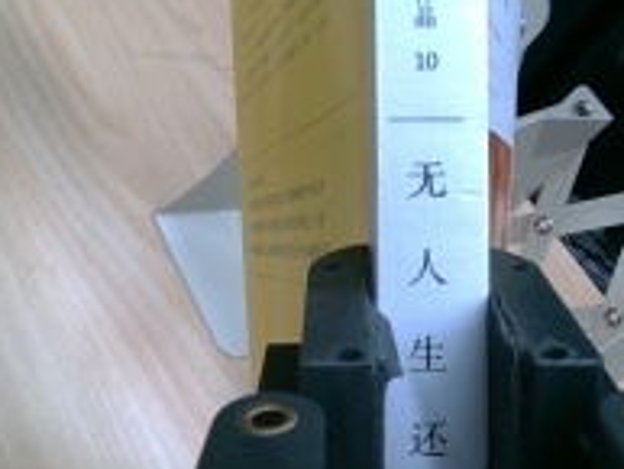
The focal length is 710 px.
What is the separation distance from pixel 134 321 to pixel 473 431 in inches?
9.43

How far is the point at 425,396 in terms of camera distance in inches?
3.44

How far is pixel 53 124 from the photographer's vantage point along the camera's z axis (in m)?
0.36

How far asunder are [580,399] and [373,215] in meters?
0.03

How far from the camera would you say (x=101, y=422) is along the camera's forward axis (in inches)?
10.57

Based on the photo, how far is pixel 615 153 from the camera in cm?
205.0

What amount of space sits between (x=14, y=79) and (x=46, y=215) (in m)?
0.09

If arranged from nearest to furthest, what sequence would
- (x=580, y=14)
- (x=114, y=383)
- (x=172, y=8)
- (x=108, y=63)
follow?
(x=114, y=383) < (x=108, y=63) < (x=172, y=8) < (x=580, y=14)

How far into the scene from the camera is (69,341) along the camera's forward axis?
28.4 cm

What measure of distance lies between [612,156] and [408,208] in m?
2.17

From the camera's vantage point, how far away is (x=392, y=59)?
0.09 m

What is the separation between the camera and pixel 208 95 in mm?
443

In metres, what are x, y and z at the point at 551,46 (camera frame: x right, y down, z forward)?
(0.567, -0.443, 1.636)

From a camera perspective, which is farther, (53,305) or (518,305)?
(53,305)

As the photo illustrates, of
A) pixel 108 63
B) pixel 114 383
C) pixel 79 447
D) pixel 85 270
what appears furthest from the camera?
pixel 108 63

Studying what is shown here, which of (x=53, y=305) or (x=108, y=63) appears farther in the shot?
(x=108, y=63)

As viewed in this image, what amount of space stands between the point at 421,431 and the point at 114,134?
1.051 feet

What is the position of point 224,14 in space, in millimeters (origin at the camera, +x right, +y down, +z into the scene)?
(-62, -159, 516)

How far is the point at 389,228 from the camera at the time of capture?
8.8cm

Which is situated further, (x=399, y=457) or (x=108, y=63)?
(x=108, y=63)

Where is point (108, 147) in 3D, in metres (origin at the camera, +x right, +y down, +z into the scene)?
(-0.103, -0.044, 0.367)

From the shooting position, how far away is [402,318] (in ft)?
0.29

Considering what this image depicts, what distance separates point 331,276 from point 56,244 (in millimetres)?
243
